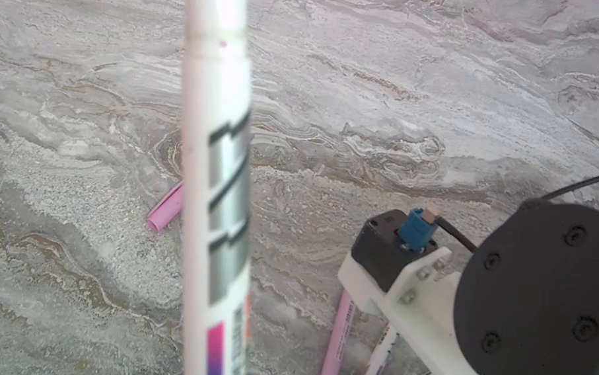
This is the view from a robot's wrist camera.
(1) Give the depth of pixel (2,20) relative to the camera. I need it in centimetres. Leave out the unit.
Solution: 39.0
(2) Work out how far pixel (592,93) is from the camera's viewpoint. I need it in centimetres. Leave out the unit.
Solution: 58.6
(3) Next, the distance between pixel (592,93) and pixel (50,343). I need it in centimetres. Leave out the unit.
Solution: 62.0
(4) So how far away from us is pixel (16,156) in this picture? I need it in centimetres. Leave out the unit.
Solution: 33.0
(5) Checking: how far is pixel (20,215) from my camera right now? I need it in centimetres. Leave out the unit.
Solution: 31.0
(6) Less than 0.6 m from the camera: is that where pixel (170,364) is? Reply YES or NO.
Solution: YES
